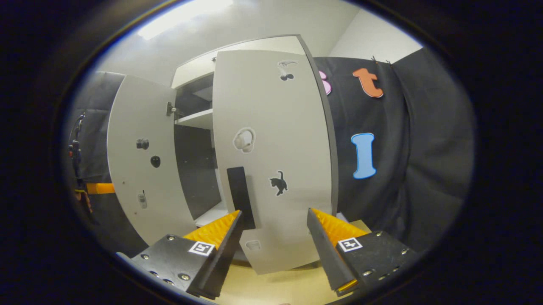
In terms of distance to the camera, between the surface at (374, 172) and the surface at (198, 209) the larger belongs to the surface at (374, 172).
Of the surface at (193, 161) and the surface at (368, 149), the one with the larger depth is the surface at (368, 149).
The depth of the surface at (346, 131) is 30.8 in.
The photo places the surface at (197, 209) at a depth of 16.9 in.
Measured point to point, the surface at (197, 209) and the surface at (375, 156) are 41.0 in apart.
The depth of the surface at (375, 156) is 28.1 in.
